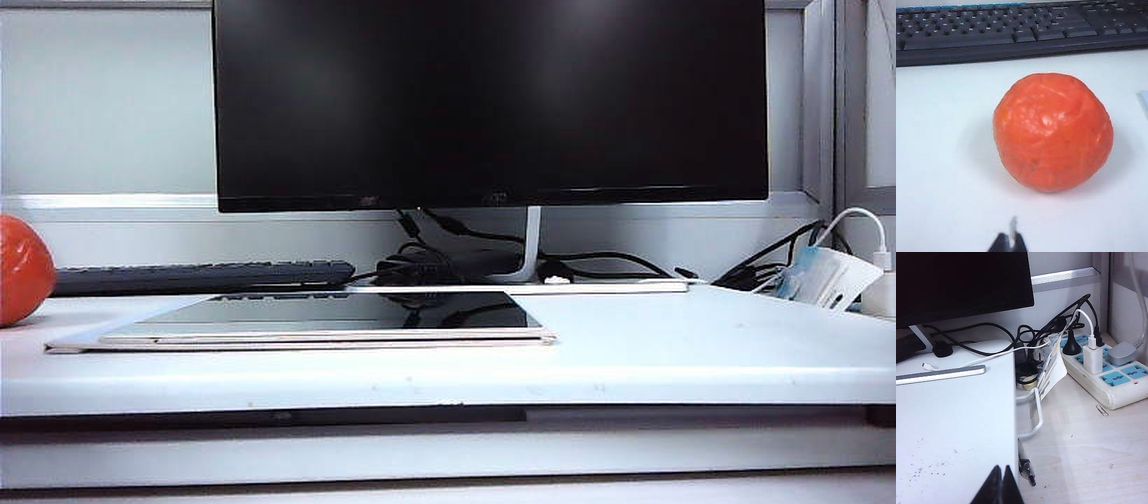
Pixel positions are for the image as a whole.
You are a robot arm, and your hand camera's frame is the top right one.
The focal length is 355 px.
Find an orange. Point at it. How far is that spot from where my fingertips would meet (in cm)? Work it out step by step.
Where the fingertips would meet: pixel (1011, 245), depth ≈ 9.5 cm
Orange: pixel (1053, 132), depth ≈ 19.6 cm
Forward = object depth − fingertip depth = 19.6 − 9.5 = 10.1 cm
Right of the fingertips ≈ 1.3 cm
Down from the fingertips ≈ -2.1 cm
Total distance = √(forward² + right² + down²) = √(10.1² + 1.3² + (-2.1)²) = 10.4 cm
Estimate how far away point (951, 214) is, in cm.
21.6
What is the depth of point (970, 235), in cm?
20.4
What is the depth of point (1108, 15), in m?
0.453
